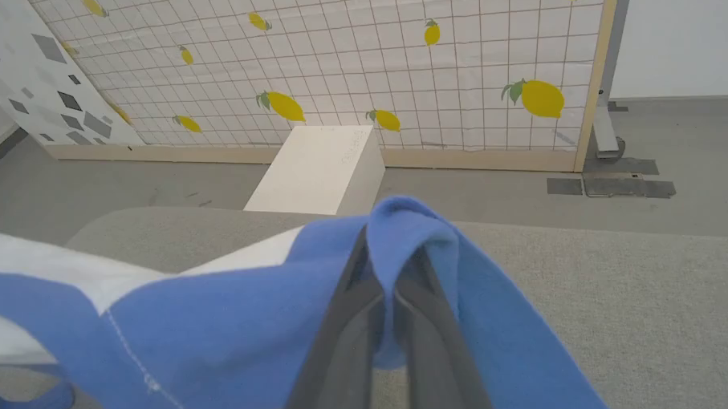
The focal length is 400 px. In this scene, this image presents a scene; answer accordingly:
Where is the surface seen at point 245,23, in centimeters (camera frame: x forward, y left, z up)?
(83.8, 25.3, 38.7)

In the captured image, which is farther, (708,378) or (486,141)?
(486,141)

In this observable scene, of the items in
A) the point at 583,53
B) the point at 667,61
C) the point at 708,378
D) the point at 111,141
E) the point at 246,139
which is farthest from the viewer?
the point at 111,141

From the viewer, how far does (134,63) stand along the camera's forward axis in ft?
3.359

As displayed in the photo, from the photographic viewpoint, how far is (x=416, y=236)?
9.0cm

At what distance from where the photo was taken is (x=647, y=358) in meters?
0.288

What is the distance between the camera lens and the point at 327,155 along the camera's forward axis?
92.0 centimetres

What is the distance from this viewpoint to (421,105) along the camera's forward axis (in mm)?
866

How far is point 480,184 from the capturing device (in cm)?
92.9

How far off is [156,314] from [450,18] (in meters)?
0.733

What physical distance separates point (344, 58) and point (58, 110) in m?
1.056

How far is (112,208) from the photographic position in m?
1.275

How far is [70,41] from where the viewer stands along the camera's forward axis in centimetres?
102.7

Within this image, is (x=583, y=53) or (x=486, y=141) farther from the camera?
(x=486, y=141)

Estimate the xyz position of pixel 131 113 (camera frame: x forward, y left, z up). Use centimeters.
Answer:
(119.2, 69.9, 27.5)

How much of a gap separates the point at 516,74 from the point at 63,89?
1.286 meters

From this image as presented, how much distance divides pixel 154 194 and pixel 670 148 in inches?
55.85

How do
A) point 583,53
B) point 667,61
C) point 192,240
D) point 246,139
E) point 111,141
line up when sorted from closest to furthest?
point 192,240 < point 583,53 < point 667,61 < point 246,139 < point 111,141

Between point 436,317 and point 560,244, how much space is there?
14.31 inches

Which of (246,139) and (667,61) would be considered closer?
(667,61)

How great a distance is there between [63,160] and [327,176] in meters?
1.297

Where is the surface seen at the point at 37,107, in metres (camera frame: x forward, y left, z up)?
(1.307, 1.088, 0.323)

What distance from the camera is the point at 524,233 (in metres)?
0.408
